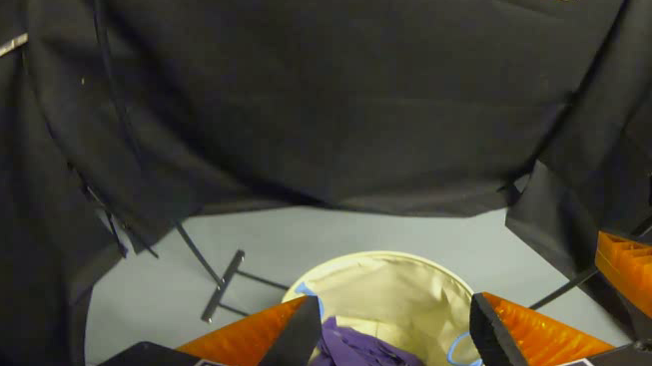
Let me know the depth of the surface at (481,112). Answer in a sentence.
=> Its depth is about 79.5 cm.
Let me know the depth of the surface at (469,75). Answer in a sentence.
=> Its depth is about 70.3 cm.
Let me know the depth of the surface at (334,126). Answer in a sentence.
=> Its depth is about 84.4 cm.
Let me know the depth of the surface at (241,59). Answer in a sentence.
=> Its depth is about 67.6 cm.
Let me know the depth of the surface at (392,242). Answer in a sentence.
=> Its depth is about 110.1 cm.
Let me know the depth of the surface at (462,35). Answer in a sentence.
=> Its depth is about 61.5 cm.
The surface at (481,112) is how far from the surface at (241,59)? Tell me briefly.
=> About 65.9 cm apart.
